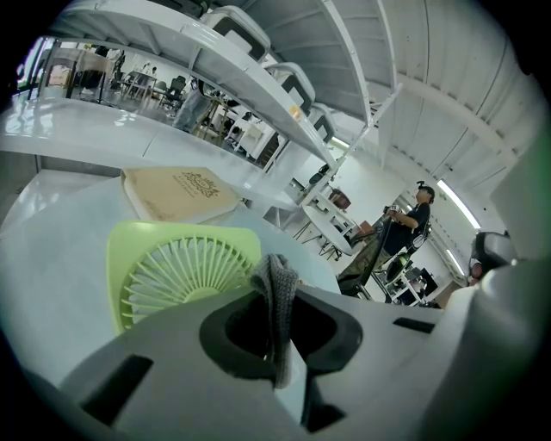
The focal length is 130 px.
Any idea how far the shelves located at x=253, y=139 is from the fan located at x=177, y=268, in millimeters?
3842
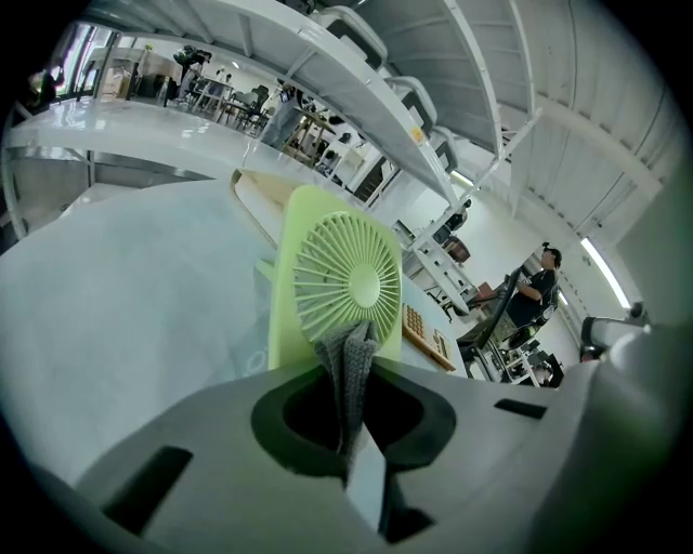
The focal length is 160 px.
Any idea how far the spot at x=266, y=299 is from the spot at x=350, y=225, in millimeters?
107
